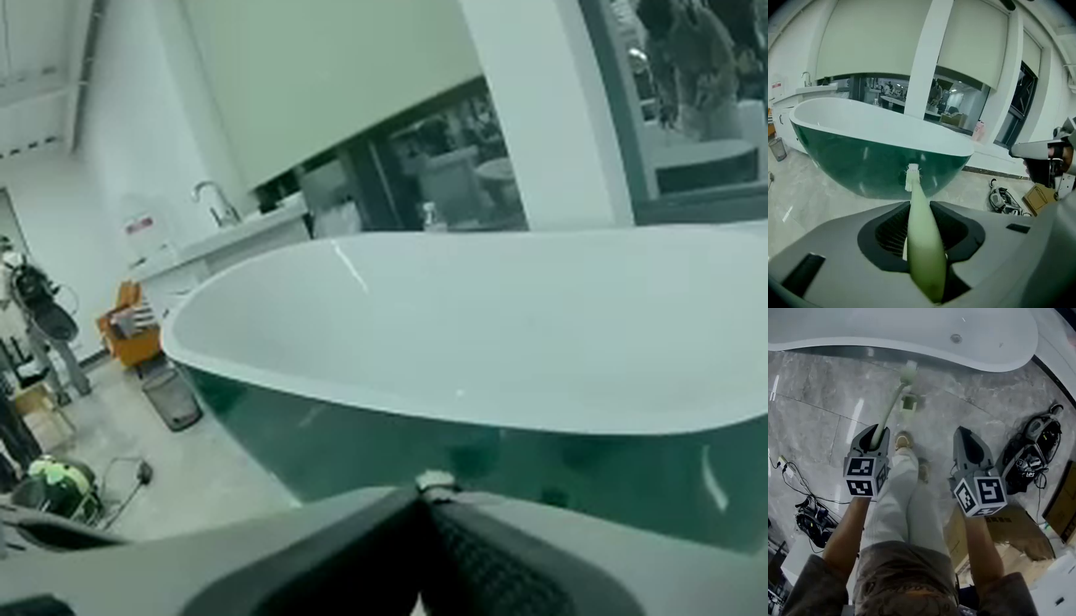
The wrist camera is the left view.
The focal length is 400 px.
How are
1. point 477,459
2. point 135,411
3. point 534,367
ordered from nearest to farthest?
1. point 477,459
2. point 534,367
3. point 135,411

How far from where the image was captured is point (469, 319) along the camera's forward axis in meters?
0.981

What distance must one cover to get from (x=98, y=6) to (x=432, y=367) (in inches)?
130.57

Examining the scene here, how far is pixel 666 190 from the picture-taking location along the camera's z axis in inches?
37.54

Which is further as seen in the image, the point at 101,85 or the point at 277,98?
the point at 101,85

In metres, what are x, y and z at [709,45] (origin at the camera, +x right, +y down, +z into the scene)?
(0.800, -0.655, 0.689)

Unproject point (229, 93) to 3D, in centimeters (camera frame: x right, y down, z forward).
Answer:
(-75.5, -102.1, 172.0)

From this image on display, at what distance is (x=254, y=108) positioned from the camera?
5.389 ft

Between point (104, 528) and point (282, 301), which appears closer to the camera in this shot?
point (282, 301)

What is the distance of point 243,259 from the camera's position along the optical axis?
1268 millimetres

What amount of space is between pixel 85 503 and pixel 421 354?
1.419m

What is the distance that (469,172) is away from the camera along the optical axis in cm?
138.0

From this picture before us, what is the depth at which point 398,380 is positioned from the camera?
3.594 ft

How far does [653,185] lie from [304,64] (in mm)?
1256

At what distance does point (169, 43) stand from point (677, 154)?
228.0cm

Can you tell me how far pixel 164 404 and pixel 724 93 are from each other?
8.003 ft

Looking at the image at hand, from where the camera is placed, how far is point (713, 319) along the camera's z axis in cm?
54.8

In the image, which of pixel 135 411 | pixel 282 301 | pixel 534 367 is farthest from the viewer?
pixel 135 411

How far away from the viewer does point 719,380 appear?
0.531m

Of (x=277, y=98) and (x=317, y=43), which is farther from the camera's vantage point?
(x=277, y=98)

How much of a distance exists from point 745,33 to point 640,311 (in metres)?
0.775

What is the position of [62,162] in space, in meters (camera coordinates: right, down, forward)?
(-4.207, -1.833, 4.255)

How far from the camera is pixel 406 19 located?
3.180ft
